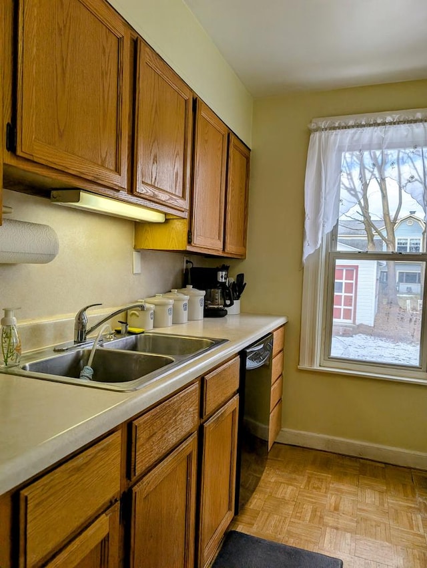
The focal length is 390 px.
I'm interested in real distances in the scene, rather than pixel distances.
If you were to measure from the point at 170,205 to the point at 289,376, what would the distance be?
163 cm

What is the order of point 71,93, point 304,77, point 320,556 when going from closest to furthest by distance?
point 71,93 → point 320,556 → point 304,77

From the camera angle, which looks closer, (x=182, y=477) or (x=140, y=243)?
(x=182, y=477)

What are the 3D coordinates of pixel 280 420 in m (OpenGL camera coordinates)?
(0.48, -0.98, -2.83)

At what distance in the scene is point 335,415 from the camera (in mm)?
2727

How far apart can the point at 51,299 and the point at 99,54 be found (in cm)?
88

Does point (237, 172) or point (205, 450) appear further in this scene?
point (237, 172)

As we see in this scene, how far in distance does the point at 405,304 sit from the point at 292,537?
1.55 metres

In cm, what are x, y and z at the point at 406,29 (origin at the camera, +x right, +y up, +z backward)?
(97, 128, -197)

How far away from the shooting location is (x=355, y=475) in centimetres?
242

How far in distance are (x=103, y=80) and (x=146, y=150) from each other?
12.5 inches

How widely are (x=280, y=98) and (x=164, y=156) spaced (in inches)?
59.7

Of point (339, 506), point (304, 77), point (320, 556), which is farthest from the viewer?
point (304, 77)

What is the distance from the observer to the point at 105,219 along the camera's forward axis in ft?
6.08

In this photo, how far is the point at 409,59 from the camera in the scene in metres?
2.26

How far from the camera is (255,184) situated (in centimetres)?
290

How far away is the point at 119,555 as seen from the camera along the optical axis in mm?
992

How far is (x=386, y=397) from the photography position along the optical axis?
8.52 feet

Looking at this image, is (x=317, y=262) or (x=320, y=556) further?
(x=317, y=262)

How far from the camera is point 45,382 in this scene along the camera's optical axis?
1067 mm

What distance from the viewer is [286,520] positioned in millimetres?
1958

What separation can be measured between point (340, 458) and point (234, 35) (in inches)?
104

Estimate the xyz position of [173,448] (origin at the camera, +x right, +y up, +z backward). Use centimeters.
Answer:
(-13, -51, -123)
